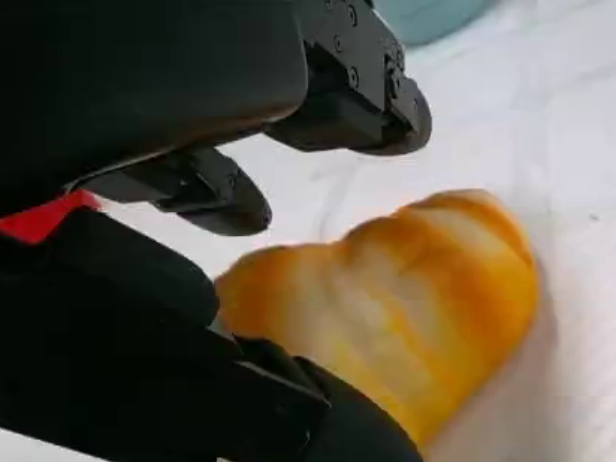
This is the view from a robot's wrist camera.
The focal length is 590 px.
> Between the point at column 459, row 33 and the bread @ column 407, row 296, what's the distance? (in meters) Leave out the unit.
0.305
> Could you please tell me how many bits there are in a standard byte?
Eight bits
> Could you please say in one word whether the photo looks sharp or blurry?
Blurry
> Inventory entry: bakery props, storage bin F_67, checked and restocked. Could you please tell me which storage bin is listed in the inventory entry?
F_67
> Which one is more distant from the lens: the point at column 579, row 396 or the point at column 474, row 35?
point at column 474, row 35
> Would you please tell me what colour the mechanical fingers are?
Black
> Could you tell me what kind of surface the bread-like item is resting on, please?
A white surface
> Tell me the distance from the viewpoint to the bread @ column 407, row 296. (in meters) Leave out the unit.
0.138
